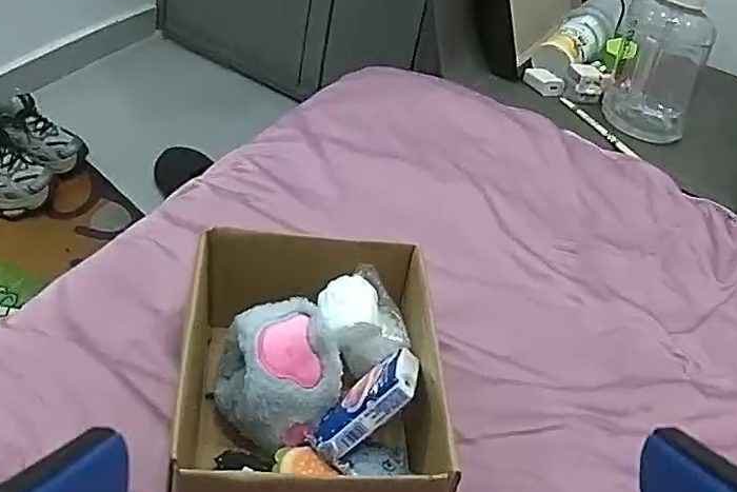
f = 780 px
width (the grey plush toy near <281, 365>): 9.0cm.
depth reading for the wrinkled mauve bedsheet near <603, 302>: 68.2cm.
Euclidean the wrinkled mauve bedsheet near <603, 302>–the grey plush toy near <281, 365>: 32.9cm.
